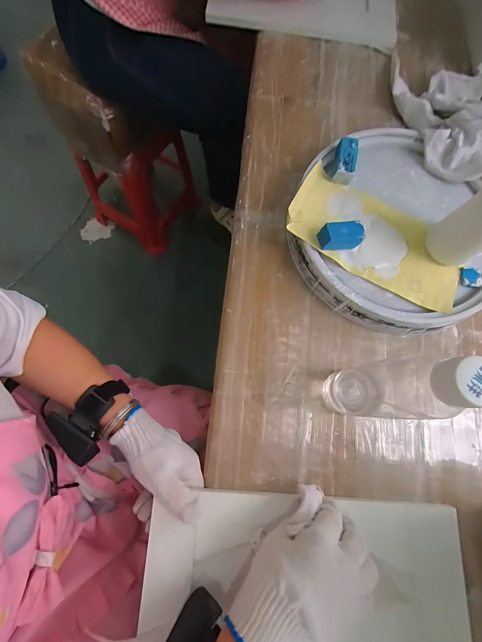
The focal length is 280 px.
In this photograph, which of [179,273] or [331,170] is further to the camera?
[179,273]

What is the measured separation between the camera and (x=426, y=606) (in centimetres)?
27.6

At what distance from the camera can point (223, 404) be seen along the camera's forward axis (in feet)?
1.097

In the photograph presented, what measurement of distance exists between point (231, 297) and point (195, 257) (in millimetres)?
1024

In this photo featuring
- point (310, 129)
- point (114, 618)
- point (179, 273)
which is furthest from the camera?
point (179, 273)

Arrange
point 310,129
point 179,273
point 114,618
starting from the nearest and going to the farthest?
point 114,618 < point 310,129 < point 179,273

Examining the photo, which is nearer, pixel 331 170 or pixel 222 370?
pixel 222 370

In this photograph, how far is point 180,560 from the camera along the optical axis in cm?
27.3

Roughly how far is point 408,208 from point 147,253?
1.161 m

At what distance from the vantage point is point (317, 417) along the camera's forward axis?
0.340 m

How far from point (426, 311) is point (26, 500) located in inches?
18.37

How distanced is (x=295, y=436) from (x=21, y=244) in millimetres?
1755

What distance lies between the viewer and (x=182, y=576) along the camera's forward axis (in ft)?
0.880

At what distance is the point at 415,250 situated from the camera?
39.3cm

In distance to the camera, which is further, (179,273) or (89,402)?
(179,273)

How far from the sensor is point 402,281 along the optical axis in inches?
14.88

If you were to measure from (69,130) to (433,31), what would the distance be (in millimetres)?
869

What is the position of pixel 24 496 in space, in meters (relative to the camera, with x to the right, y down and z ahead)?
(-0.181, 0.148, 0.214)

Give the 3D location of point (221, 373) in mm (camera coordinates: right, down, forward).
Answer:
(-25, 68, 346)

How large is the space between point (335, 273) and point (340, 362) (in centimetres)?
11.5

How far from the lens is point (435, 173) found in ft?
1.409

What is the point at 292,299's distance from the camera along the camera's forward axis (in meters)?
0.384

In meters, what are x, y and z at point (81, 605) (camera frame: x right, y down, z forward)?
(-0.193, 0.345, 0.305)
